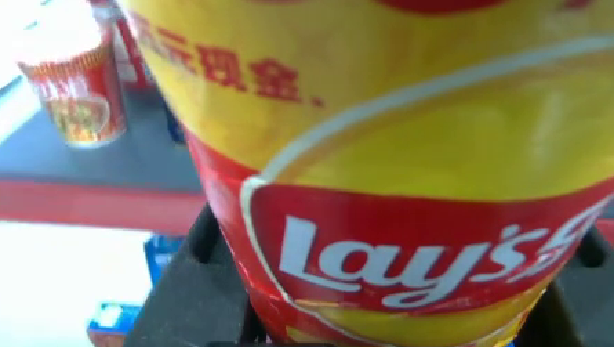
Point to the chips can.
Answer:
[427, 105]

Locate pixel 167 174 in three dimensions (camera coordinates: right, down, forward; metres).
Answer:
(-0.128, 0.001, 0.440)

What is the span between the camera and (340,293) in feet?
0.207

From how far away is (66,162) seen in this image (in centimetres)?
45.9

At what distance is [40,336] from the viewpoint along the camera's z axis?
1.232 metres

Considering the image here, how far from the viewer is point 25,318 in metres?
1.268

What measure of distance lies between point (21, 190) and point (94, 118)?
0.090 m

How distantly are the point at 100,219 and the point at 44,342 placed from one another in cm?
98.1

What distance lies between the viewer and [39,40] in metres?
0.426

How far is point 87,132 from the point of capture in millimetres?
463

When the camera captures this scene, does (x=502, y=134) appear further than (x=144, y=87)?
No

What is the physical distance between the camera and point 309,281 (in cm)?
6.3

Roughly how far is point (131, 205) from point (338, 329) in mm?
397

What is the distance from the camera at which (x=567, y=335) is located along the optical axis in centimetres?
7.2

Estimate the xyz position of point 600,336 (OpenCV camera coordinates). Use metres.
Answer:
(0.045, 0.025, 0.069)
